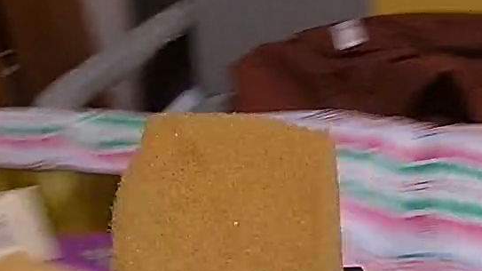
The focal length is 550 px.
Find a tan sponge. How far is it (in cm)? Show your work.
Pixel: (227, 262)
Opposite edges: (114, 264), (341, 262)
Apparent size = √((341 - 114)² + (264 - 262)²) = 227 px
Physical size ≈ 3.9 cm
Distance from the camera = focal length × physical size / apparent size = 550 × 3.9 / 227 = 9.4 cm
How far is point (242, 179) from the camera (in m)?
0.097
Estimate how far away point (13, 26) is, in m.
1.233
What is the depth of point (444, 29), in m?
0.839
